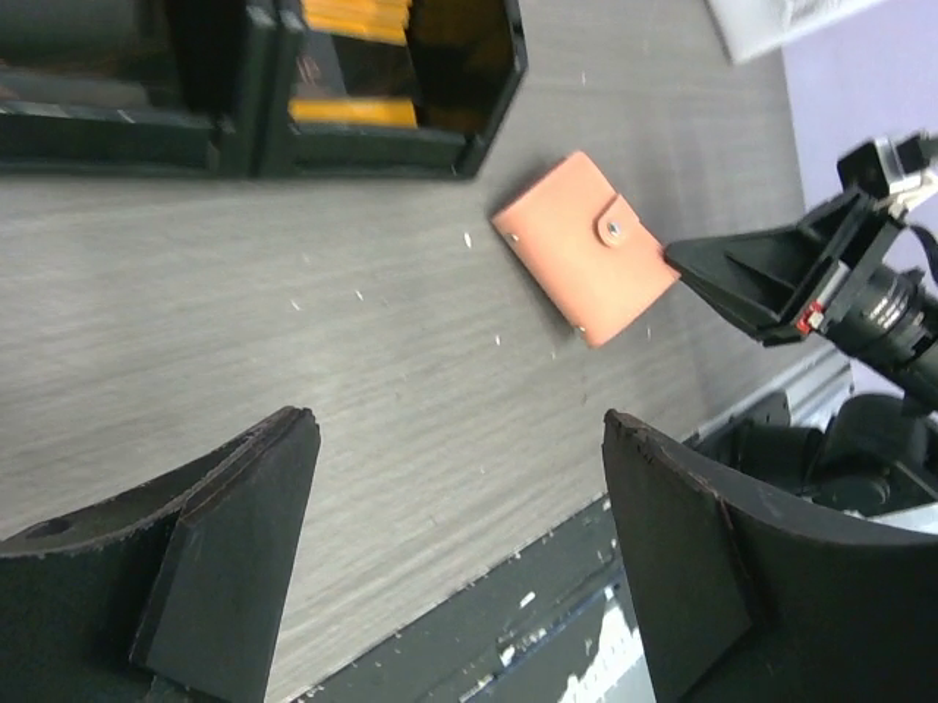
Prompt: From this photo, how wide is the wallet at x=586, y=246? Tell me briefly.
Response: The breadth of the wallet at x=586, y=246 is about 10.5 centimetres.

